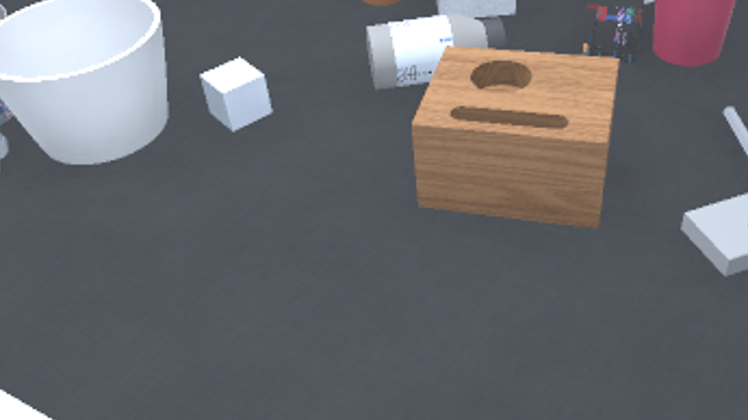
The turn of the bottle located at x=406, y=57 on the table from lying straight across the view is 8°.
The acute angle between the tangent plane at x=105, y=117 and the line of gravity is 12°.
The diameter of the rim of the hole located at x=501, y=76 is 1.4 in.
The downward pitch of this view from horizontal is 41°.
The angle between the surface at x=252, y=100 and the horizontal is 90°.
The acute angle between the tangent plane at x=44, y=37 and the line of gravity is 10°.
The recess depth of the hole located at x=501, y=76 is 0.7 in.
